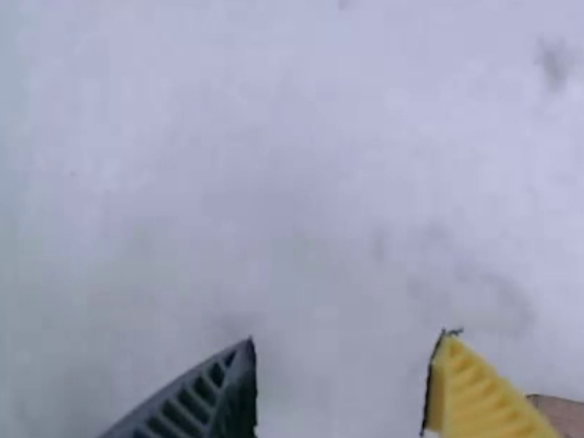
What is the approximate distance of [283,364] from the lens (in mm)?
152

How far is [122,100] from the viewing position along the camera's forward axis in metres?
0.16

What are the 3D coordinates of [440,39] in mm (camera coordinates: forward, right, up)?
(178, 40, 49)

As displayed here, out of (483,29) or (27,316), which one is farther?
(483,29)

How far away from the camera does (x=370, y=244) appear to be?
6.37 inches

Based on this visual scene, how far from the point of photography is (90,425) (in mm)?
144

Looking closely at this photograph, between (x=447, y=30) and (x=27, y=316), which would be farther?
(x=447, y=30)

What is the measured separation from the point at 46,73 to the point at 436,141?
0.10 meters

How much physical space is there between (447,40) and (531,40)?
0.02 metres

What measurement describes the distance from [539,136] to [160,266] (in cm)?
10.4

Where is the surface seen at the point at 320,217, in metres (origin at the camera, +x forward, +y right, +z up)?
(0.162, 0.007, 0.000)

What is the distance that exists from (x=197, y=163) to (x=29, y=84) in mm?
46

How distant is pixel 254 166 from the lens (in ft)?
0.53

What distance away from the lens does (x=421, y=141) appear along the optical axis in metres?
0.17

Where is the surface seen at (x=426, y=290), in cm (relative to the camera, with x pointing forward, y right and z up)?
(16.1, 3.3, -1.8)

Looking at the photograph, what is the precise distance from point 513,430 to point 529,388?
60mm

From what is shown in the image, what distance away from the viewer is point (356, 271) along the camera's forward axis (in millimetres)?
160

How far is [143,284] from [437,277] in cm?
7.2

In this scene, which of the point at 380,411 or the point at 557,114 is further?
the point at 557,114

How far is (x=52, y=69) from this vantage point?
0.16m

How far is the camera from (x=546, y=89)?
0.18m
